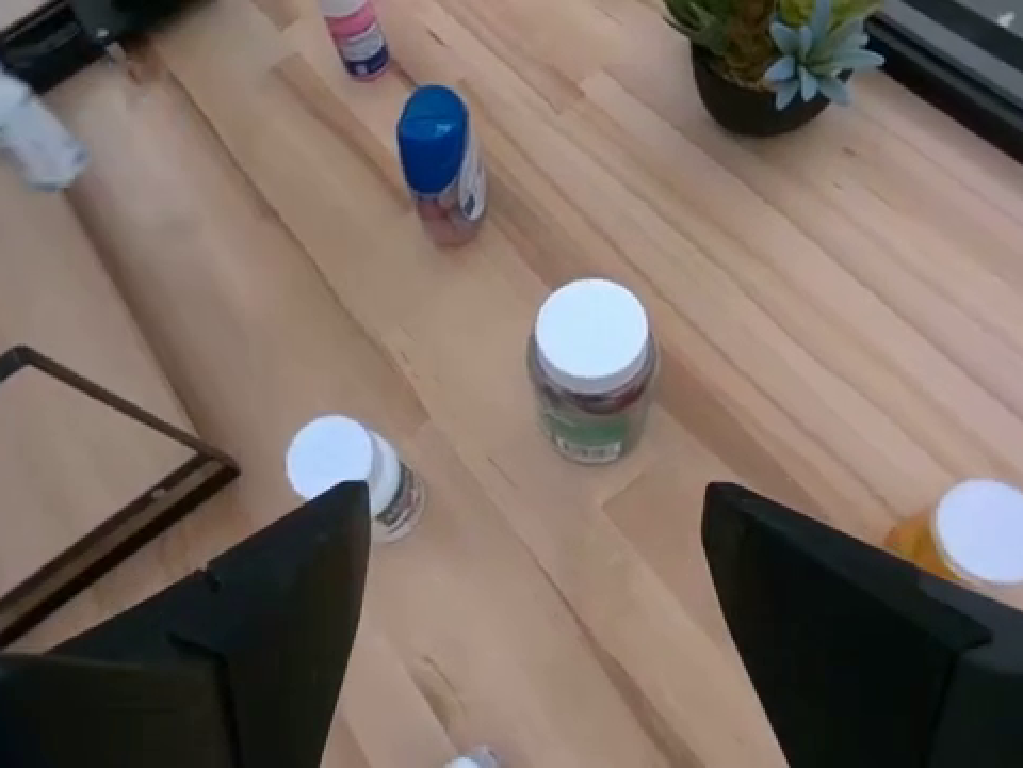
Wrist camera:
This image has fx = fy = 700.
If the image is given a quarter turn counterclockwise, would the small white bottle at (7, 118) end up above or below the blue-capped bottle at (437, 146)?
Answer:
Below.
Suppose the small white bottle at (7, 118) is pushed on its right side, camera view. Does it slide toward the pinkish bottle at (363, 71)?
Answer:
No.
